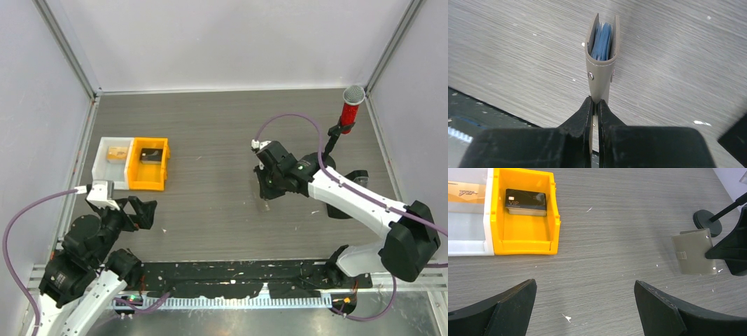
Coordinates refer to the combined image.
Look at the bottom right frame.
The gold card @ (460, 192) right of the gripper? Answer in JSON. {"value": false}
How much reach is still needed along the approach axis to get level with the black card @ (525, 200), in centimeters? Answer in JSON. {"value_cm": 27.8}
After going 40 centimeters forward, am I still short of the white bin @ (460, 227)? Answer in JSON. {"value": false}
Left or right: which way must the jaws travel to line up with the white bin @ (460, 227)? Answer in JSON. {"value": "left"}
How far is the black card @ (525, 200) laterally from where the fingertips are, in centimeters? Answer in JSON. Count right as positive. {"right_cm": -13.8}
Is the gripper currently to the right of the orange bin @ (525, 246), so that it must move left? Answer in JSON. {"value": true}
